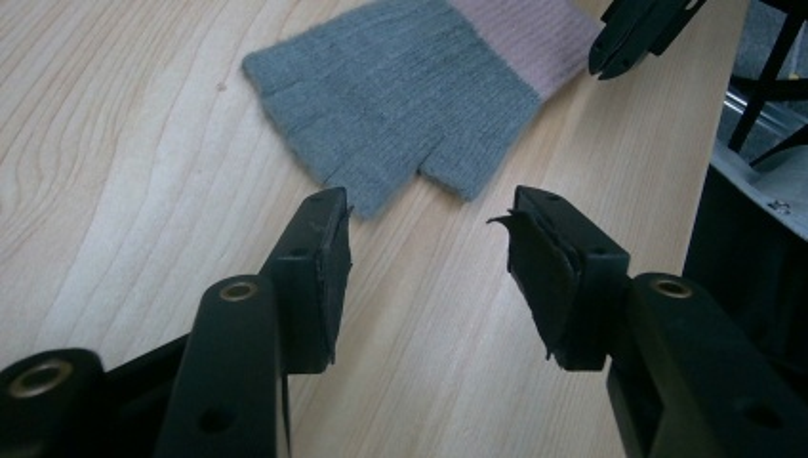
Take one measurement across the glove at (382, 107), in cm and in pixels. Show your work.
Actual size ≈ 15.5 cm
Endpoints: (277, 125), (576, 74)
Size in pixels = sqrt((576 - 277)^2 + (125 - 74)^2) = 303 px
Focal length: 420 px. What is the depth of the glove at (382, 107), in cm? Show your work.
Depth = focal length * actual size / size in pixels = 420 * 15.5 / 303 = 21.5 cm
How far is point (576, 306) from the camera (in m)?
0.08
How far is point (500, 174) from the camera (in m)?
0.20
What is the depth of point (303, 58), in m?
0.19
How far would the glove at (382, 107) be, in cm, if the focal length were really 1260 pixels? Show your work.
Depth = focal length * actual size / size in pixels = 1260 * 15.5 / 303 = 64.5 cm
